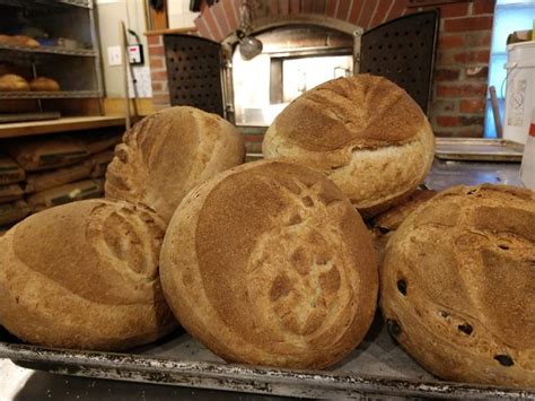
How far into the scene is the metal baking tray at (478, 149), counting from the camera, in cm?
Somewhere near 213.2 cm.
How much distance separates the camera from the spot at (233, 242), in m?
1.236 m.
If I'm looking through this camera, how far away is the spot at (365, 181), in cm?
Close to 139.2 cm.
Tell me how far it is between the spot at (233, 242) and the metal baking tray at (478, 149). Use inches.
Approximately 50.3 in.
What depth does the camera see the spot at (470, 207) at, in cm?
Roughly 125.7 cm.
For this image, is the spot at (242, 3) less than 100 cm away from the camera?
no
